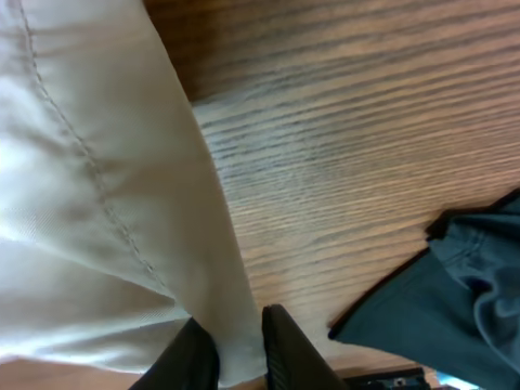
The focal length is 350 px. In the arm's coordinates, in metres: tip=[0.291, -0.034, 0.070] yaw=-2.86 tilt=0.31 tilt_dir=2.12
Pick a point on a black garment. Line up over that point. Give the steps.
Black garment: at (473, 312)
Spot straight below the gripper: (226, 155)
Gap right in the image ≈ 0.155 m
Gap up in the image ≈ -0.117 m
Image right, in the arm's axes = (cos(yaw), sin(yaw)) = (cos(-2.86), sin(-2.86)) = (-0.961, -0.278)
Image up, in the arm's axes = (-sin(yaw), cos(yaw)) = (0.278, -0.961)
Move = gap right × image right + gap up × image up = 0.155 × (-0.961, -0.278) + (-0.117) × (0.278, -0.961) = (-0.181, 0.069) m
New position = tip + move = (0.291, -0.034) + (-0.181, 0.069) = (0.110, 0.035) m
Length of the move = √((-0.181)² + 0.069²) = 0.194 m
Already lined up (within 0.02 m)? 0.194 ≥ 0.02, so no
